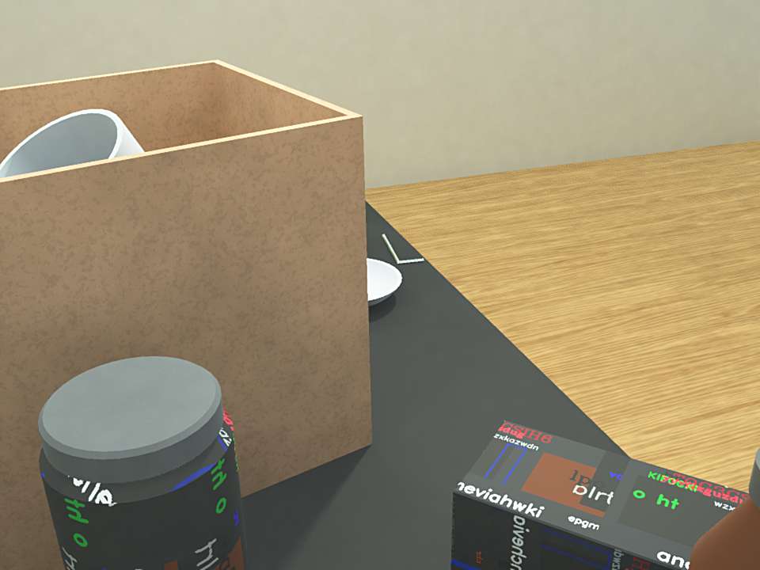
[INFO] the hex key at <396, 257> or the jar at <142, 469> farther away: The hex key.
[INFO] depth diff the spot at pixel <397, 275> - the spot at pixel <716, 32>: -2.61 metres.
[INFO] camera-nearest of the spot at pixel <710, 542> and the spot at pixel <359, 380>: The spot at pixel <710, 542>.
